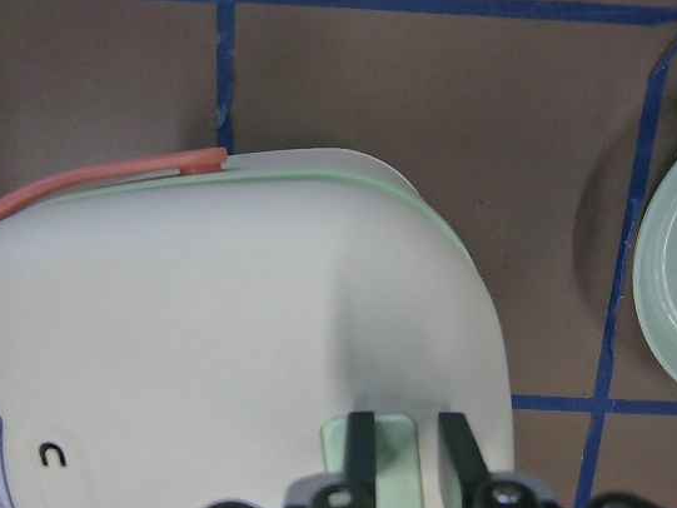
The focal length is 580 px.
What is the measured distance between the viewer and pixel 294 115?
0.333 meters

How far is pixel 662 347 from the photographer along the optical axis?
0.338 metres

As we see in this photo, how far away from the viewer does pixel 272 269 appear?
0.569ft

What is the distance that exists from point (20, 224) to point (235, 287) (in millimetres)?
74

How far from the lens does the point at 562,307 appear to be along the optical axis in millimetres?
357

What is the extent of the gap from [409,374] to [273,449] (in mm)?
50

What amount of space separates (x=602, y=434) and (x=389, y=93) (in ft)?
0.863

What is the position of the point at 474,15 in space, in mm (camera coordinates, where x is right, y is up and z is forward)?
(75, 132, 313)

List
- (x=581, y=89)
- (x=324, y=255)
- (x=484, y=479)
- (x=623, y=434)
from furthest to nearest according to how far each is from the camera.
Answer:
(x=623, y=434) > (x=581, y=89) > (x=324, y=255) > (x=484, y=479)

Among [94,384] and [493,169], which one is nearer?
[94,384]

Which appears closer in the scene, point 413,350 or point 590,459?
point 413,350

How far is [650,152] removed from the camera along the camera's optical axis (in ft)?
1.078

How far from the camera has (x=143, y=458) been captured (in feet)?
0.627

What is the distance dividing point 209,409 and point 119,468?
3.8cm

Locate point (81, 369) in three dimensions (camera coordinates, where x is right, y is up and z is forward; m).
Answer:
(-0.080, -0.036, 0.187)

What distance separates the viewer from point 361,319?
6.83 inches

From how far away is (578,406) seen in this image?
37.4cm

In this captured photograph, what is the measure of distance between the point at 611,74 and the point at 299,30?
0.584 feet

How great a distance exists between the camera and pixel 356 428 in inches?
5.87

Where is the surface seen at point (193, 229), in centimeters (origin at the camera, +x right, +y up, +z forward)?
(-4.4, 0.7, 17.7)

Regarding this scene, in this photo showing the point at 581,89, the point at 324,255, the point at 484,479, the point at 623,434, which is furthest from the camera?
the point at 623,434

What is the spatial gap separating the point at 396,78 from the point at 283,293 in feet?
0.634

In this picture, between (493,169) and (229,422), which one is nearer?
(229,422)
